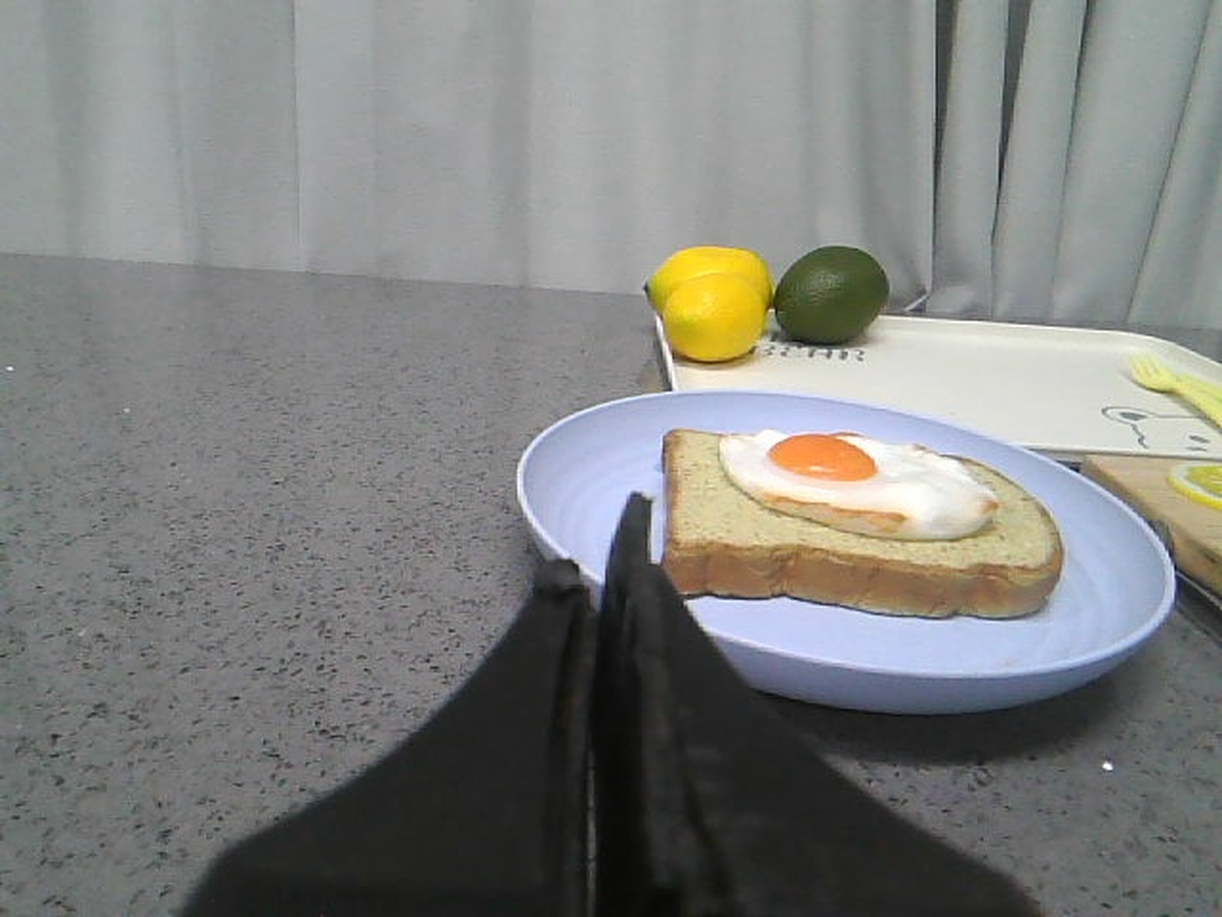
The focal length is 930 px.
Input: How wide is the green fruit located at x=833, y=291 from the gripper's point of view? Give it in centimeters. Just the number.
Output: 7.7
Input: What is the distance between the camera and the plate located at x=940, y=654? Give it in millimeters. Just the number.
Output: 303
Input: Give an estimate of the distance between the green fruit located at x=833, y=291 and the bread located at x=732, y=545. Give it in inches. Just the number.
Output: 14.1
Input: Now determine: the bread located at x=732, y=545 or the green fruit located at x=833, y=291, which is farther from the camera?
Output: green fruit
